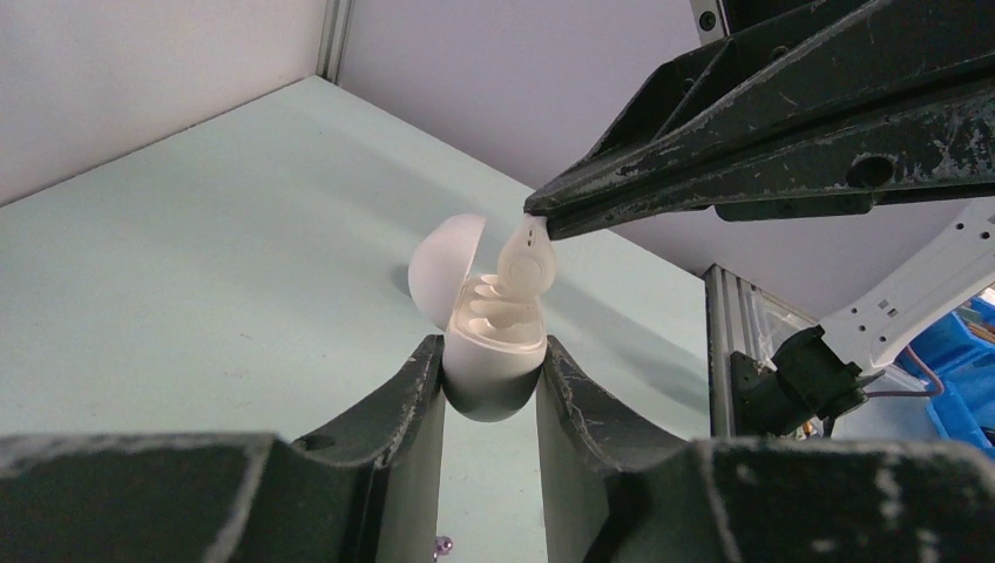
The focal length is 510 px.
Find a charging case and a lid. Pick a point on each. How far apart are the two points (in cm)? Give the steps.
Charging case: pixel (488, 319), depth ~ 11.9 cm
Lid: pixel (440, 264), depth ~ 11.8 cm
Gap across the image ~ 1.7 cm
Depth gap = 11.9 - 11.8 = 0.1 cm
Straight-line distance = sqrt(gap across the image**2 + depth gap**2) = sqrt(1.7**2 + 0.1**2) = 1.7 cm
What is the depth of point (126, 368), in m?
0.378
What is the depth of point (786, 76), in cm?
11.4
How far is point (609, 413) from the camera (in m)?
0.087
